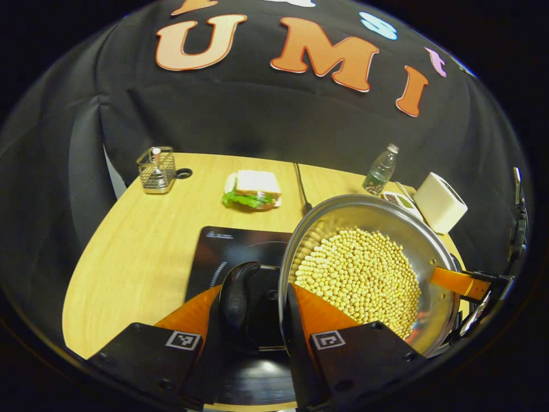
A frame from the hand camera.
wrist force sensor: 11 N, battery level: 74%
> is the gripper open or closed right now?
it looks closed around a black handle.
> Looking at this photo, is the spot at (144, 281) or the spot at (295, 103) farther from where the picture was taken? Answer in a sentence.
Checking the spot at (144, 281) against the spot at (295, 103), the farther from the camera turns out to be the spot at (295, 103).
> i need the depth for the induction cooktop at (232, 252)
Answer in a sentence.
The picture puts the induction cooktop at (232, 252) at a depth of 27.8 cm.
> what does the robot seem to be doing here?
moving a pot by its handle
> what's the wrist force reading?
11 N
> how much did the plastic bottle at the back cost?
i can't tell the price of the bottle from a photo.
> The spot at (127, 155) or the pot at (381, 252), which one's closer? Answer in a sentence.
Looking at the pot at (381, 252) and the spot at (127, 155), the camera sits closer to the pot at (381, 252).
